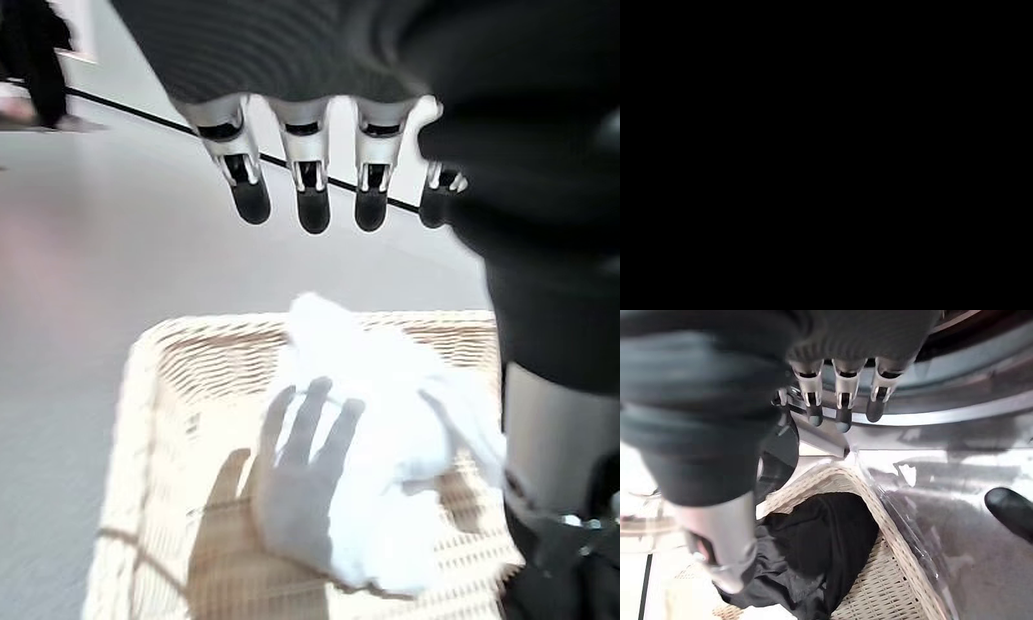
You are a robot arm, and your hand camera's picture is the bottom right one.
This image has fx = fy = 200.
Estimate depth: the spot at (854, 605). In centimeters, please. 31.6 cm
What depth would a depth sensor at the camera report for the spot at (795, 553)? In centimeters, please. 26.8 cm
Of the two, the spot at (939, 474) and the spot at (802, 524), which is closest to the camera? The spot at (802, 524)
